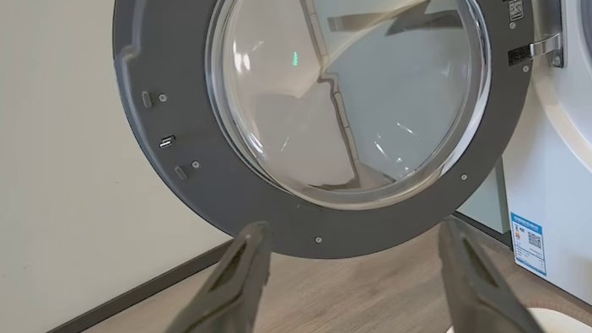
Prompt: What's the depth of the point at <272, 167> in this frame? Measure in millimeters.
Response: 463 millimeters from the camera.

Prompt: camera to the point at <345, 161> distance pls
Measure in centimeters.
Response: I'd estimate 48.2 centimeters.

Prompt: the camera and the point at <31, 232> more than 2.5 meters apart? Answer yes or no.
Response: no

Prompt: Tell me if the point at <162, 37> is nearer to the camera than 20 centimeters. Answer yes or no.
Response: no

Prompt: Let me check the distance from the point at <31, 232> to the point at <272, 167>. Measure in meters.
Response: They're about 0.808 meters apart.

